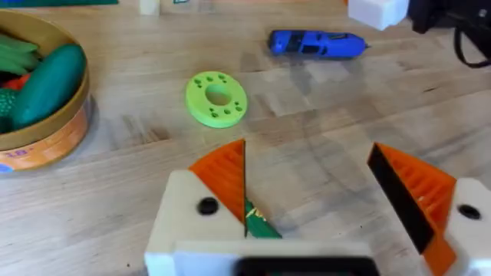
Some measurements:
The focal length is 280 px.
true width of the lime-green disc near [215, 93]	87 millimeters
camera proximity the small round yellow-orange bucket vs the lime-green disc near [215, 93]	the small round yellow-orange bucket
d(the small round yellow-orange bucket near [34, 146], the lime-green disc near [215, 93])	236 millimeters
